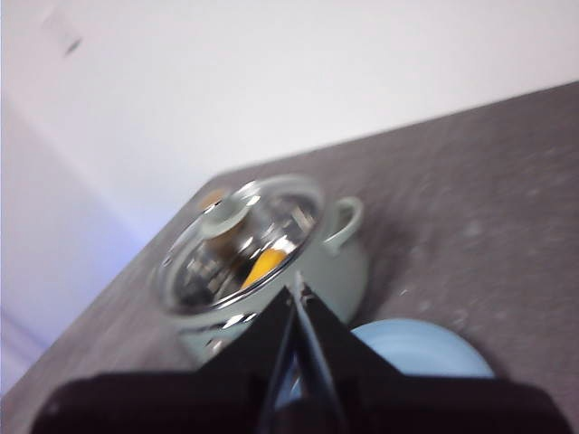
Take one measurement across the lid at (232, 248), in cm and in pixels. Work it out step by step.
Actual size ~ 22.5 cm
Endpoints: (165, 307), (310, 180)
Apparent size = sqrt((310 - 165)**2 + (307 - 180)**2) = 193 px
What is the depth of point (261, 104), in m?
0.921
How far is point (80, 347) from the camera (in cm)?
75.4
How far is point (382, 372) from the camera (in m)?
0.079
